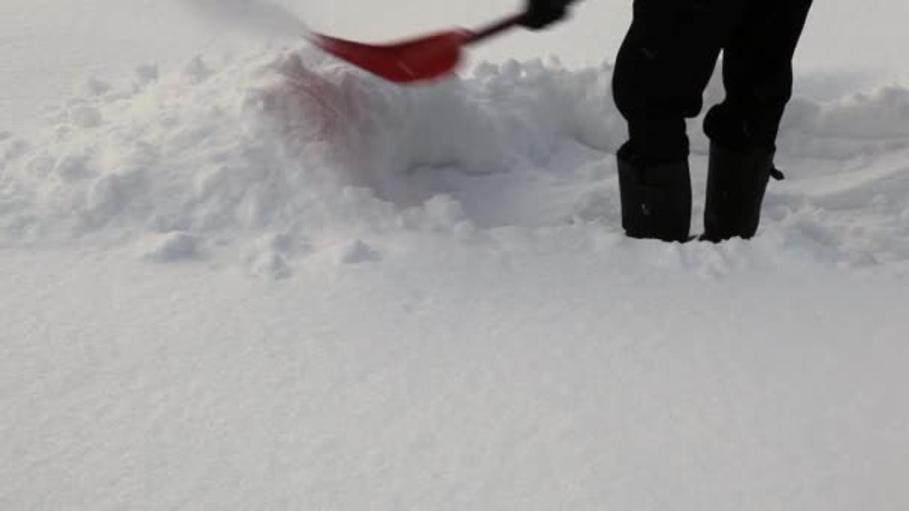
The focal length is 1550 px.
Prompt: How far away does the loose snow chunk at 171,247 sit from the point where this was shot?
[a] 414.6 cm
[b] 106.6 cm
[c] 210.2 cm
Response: a

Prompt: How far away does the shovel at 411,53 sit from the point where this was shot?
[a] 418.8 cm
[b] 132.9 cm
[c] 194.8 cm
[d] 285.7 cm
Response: a

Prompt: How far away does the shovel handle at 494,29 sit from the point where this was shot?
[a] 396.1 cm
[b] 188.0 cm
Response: a

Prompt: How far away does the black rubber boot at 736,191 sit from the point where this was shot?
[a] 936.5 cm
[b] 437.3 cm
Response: b

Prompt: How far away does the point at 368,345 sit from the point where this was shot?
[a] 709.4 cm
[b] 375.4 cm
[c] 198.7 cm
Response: b

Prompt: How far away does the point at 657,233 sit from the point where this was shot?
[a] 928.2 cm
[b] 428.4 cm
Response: b

